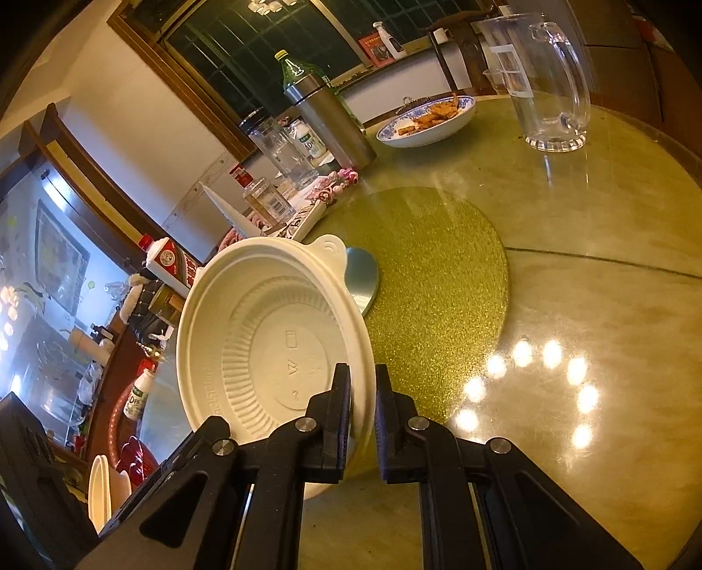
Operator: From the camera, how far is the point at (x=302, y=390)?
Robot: I'd estimate 0.165m.
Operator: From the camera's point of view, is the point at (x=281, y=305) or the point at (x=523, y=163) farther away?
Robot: Looks like the point at (x=523, y=163).
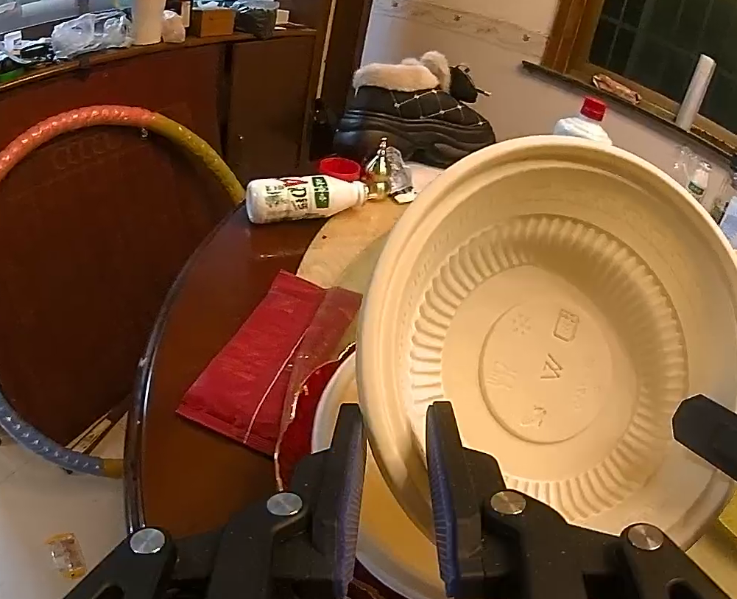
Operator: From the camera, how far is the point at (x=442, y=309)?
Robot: I'd estimate 0.155m.
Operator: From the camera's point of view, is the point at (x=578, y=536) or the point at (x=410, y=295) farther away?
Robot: Looks like the point at (x=410, y=295).
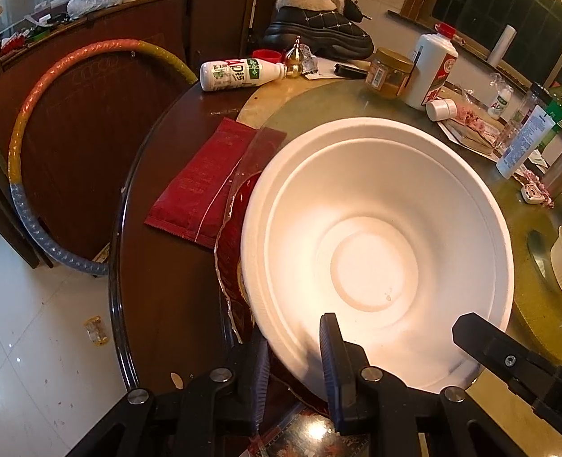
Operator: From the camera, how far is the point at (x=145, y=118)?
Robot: I'd estimate 0.974m.
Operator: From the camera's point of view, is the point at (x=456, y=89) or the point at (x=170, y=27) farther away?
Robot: Looks like the point at (x=170, y=27).
